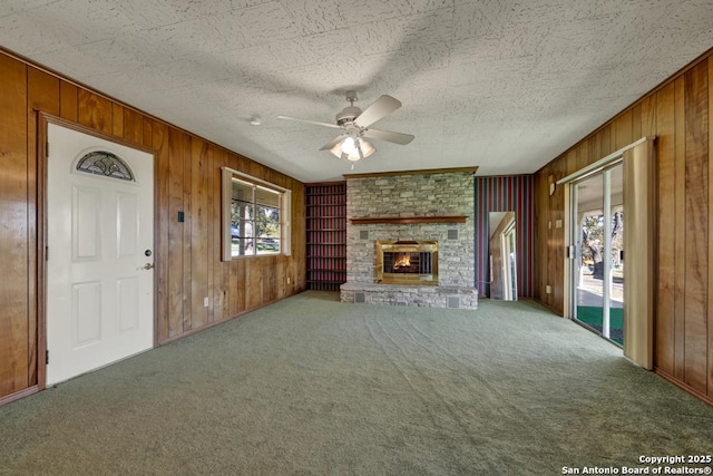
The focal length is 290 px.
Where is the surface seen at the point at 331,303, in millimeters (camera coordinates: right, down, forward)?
(-460, 1206, 5383)

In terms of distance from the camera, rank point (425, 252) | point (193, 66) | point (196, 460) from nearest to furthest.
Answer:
point (196, 460)
point (193, 66)
point (425, 252)

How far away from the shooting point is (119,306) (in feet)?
9.29

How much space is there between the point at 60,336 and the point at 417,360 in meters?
3.06

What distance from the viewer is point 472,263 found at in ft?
17.8

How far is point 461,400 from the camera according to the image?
214 cm

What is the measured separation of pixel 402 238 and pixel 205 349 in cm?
382

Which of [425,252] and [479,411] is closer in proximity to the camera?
[479,411]

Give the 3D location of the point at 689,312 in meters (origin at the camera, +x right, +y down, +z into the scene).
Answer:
(2.55, 0.57, 2.25)

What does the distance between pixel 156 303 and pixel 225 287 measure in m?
1.14

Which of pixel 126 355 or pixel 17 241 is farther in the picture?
pixel 126 355

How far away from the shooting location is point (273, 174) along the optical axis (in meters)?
5.55

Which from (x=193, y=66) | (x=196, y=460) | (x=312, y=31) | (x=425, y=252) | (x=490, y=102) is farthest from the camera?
(x=425, y=252)

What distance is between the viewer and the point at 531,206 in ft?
19.1

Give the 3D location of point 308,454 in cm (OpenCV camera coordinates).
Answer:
(-27, 119, 161)

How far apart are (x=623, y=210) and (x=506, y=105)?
1.54 metres

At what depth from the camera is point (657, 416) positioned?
193 centimetres

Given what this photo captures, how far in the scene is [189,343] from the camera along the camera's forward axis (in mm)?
3303

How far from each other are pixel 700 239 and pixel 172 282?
4830 mm

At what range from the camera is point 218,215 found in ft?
13.6

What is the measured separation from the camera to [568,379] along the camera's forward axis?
2.45m

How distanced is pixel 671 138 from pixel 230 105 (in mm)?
3884
